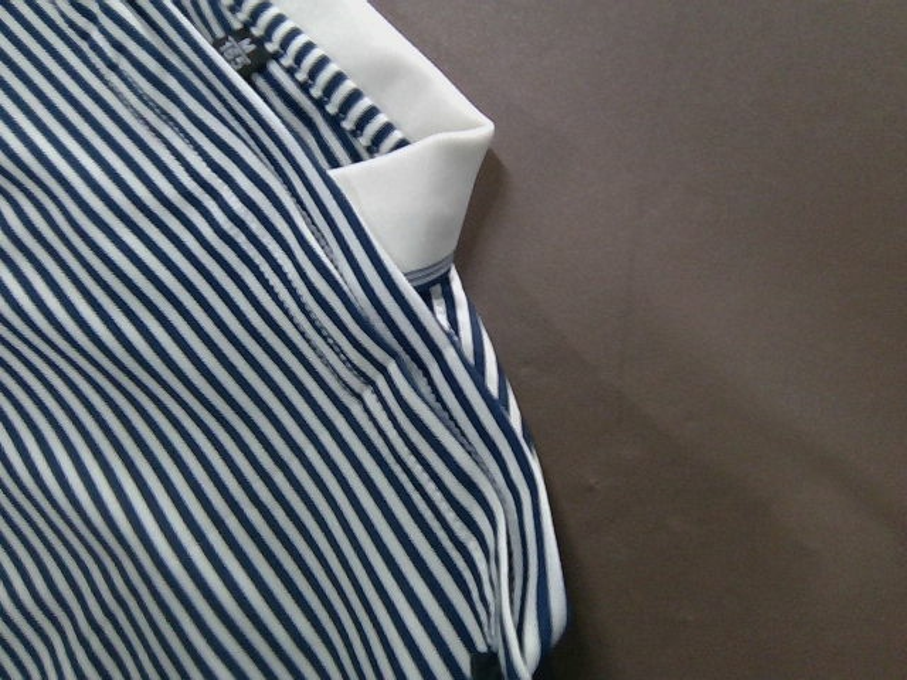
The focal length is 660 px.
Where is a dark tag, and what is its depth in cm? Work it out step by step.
Pixel: (241, 48)
Endpoints: (229, 63), (255, 37)
Apparent size = √((255 − 229)² + (63 − 37)²) = 37 px
Physical size ≈ 1.1 cm
Depth = focal length × physical size / apparent size = 660 × 1.1 / 37 = 19.6 cm
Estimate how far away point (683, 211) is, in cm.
17.8
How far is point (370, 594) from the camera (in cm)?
17.4
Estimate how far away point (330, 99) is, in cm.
18.6
